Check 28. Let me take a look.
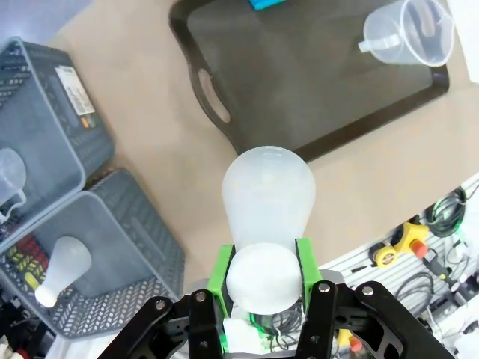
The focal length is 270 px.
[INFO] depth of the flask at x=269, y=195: 17 centimetres.
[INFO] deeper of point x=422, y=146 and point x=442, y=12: Point x=422, y=146.
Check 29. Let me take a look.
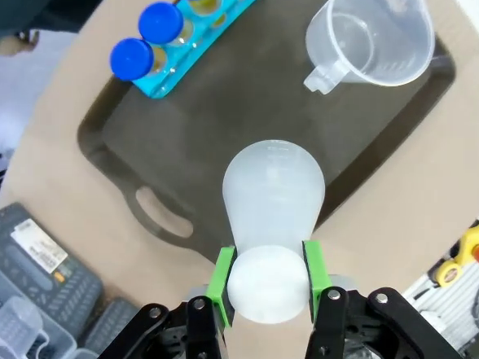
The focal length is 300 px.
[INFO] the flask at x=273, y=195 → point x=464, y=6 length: 39 centimetres.
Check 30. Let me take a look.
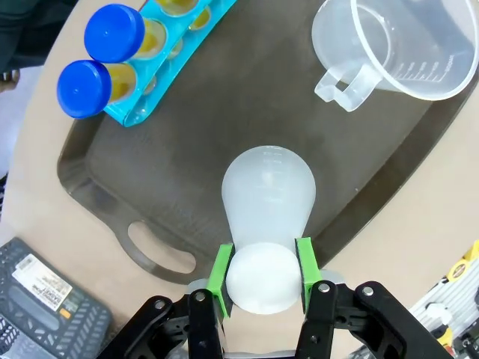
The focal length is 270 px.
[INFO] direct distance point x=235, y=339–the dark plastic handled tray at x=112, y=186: 28 centimetres.
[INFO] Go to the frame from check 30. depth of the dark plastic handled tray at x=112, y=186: 27 centimetres.
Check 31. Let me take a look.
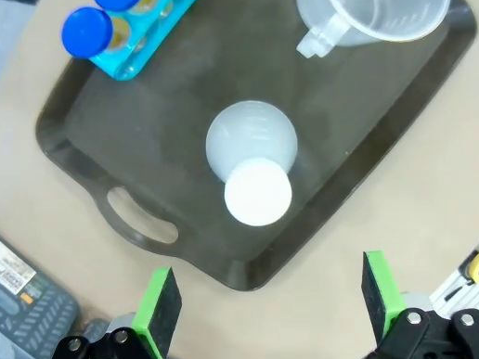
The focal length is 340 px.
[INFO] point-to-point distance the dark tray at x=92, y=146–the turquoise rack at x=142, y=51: 12 centimetres.
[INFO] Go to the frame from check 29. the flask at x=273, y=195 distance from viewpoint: 17 centimetres.
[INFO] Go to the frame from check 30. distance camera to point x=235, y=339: 36 centimetres.
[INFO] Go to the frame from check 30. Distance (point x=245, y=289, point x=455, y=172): 30 centimetres.
